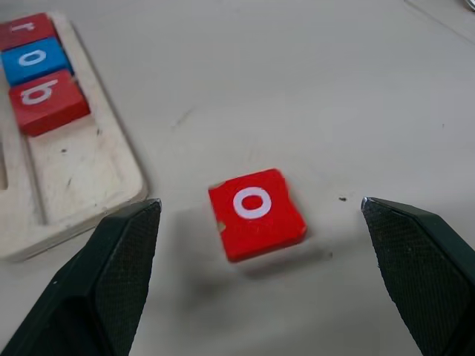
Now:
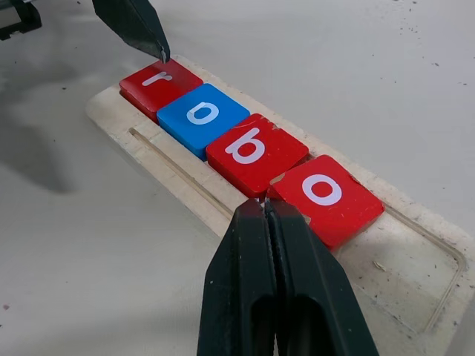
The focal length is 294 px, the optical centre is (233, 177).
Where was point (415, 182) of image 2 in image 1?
[183, 76]
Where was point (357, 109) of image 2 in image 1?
[151, 40]
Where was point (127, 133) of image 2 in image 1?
out of view
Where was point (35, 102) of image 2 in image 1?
out of view
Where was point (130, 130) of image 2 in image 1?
out of view
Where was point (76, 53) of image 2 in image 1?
out of view
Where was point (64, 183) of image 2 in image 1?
out of view
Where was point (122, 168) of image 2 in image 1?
out of view
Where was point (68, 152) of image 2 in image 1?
out of view
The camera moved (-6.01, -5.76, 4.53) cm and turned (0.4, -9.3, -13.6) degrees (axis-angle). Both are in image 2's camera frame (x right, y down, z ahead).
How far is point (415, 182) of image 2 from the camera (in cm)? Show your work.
Same point in image 1: (183, 76)
Lens distortion: small
Without the rotation = (183, 76) rotated by (-0.4, 9.3, 13.6) degrees = (255, 76)
Parallax in x = 255 − 415 = -160 px
Pixels from centre = 255 − 233 = 22 px
Depth = (focal length × move right − pixels from centre × move ahead) ÷ parallax = (294 × (-6.01) − 22 × 4.53) ÷ (-160) = (-1766.94 − 99.66) ÷ (-160) = -1866.6 ÷ (-160) = 11.7 cm
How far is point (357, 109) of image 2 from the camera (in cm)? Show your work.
Same point in image 1: (151, 40)
Lens distortion: small
Without the rotation = (151, 40) rotated by (-0.4, 9.3, 13.6) degrees = (233, 36)
Parallax in x = 233 − 357 = -124 px
Pixels from centre = 233 − 233 = 0 px
Depth = (focal length × move right − pixels from centre × move ahead) ÷ parallax = (294 × (-6.01) − 0 × 4.53) ÷ (-124) = (-1766.94 − 0) ÷ (-124) = -1766.94 ÷ (-124) = 14.2 cm
